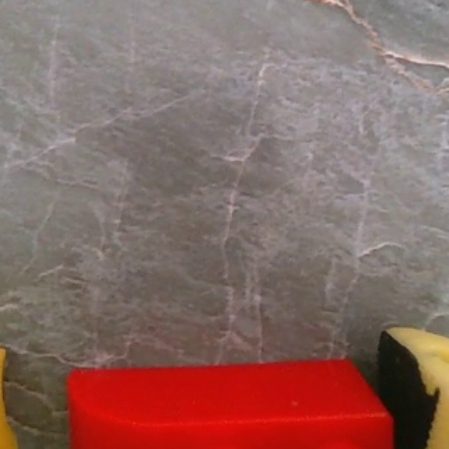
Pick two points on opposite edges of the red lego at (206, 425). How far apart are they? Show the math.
Real size ≈ 4.5 cm
Endpoints: (70, 425), (392, 425)
Size in pixels = 392 − 70 = 322 px
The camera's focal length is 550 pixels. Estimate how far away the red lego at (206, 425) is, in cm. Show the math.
Depth = focal length × real size ÷ size in pixels = 550 × 4.5 ÷ 322 = 7.7 cm
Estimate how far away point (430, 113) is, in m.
0.092
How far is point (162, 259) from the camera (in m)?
0.091
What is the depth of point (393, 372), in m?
0.085
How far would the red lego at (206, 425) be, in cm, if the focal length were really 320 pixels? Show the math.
Depth = focal length × real size ÷ size in pixels = 320 × 4.5 ÷ 322 = 4.5 cm
